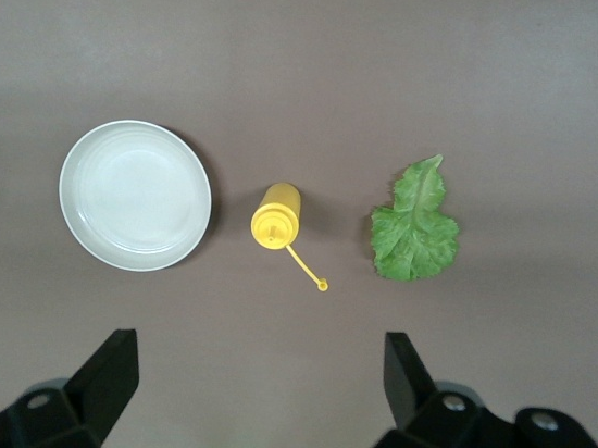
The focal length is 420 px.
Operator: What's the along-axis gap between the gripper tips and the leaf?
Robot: 36.9 centimeters
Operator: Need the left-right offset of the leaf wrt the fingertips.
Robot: Right: 17.0 centimeters
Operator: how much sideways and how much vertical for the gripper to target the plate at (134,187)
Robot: Left: 19.5 centimeters / up: 1.6 centimeters
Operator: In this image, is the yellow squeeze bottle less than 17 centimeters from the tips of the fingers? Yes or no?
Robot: No
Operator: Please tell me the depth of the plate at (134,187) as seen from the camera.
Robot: 55.5 centimeters
